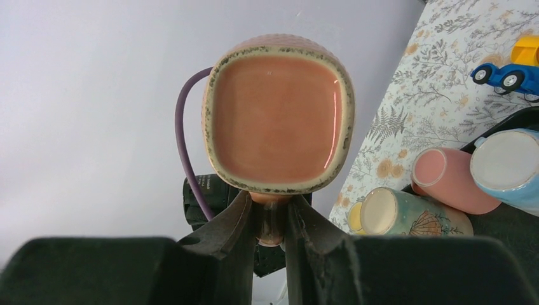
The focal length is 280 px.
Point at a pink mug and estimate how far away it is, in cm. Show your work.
Location: (442, 180)
Edge pixels: (448, 205), (468, 153)
Size in the image = sqrt((468 - 448)^2 + (205 - 153)^2) = 56 px
Actual size: about 7.5 cm
Depth = focal length * actual size / size in the image = 280 * 7.5 / 56 = 37.5 cm
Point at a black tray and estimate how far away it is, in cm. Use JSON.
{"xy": [508, 223], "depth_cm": 36.0}
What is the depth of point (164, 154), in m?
0.656
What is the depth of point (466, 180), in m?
0.354
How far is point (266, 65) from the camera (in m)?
0.086
